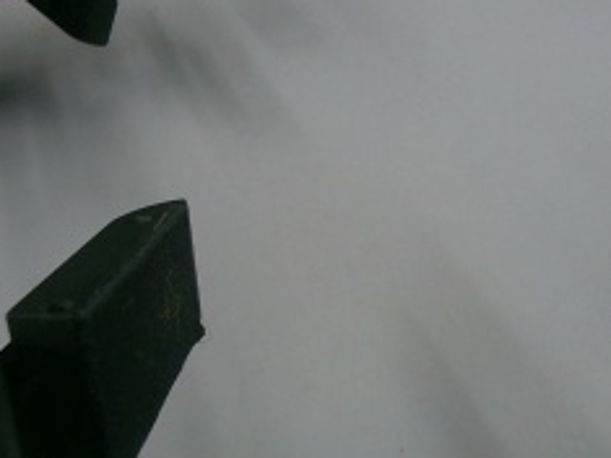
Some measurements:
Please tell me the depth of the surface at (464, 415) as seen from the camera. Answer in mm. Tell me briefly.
Relative to the camera, the surface at (464, 415) sits at a depth of 165 mm.
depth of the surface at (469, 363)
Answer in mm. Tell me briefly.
The depth of the surface at (469, 363) is 174 mm.
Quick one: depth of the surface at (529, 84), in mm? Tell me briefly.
The z-distance from the camera to the surface at (529, 84) is 245 mm.
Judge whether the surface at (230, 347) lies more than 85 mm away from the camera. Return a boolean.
true
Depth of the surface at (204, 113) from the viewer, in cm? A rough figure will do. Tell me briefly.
Measured from the camera, the surface at (204, 113) is 29 cm away.
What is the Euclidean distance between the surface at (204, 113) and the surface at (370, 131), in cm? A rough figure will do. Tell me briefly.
The 3D distance between the surface at (204, 113) and the surface at (370, 131) comes to 9 cm.
